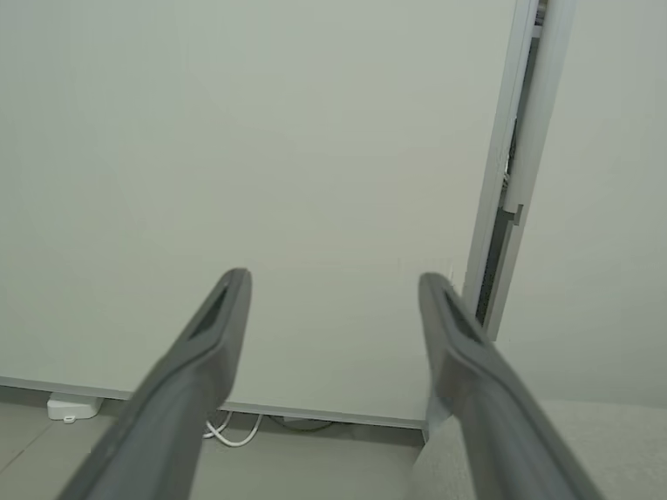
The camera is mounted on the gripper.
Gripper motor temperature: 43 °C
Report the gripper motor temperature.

The gripper motor temperature is 43 °C.

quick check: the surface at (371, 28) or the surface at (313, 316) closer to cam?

The surface at (371, 28)

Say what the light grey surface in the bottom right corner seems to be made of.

It seems to be covered in a textured fabric.

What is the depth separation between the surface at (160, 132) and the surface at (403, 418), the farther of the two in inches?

~5.6 in

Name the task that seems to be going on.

No clear task; the gripper is open and empty.

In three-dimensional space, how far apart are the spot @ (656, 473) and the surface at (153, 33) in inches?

~30.7 in

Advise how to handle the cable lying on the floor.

Grip it gently and avoid yanking it, since it may be plugged in under the panel.

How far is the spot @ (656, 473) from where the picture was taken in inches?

~13.1 in

